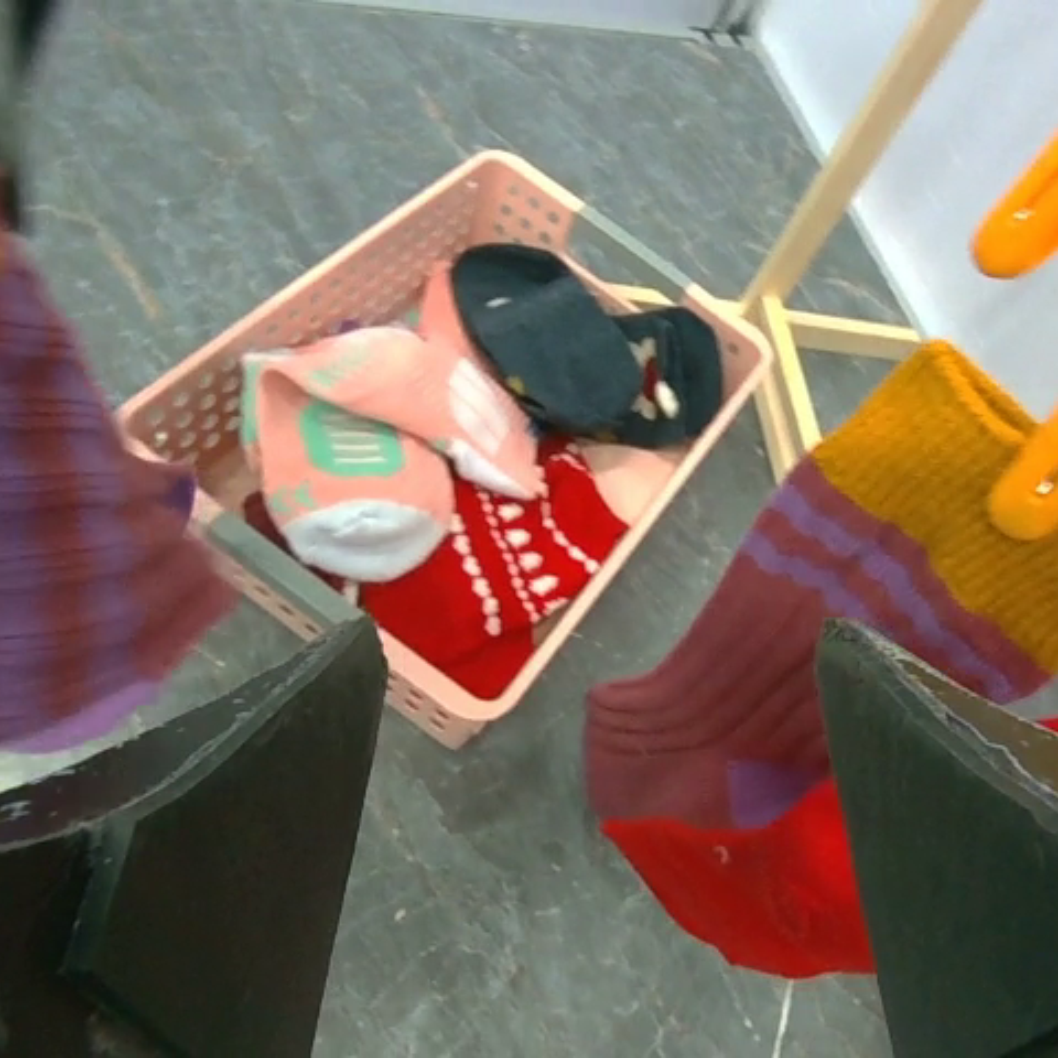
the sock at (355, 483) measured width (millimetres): 66
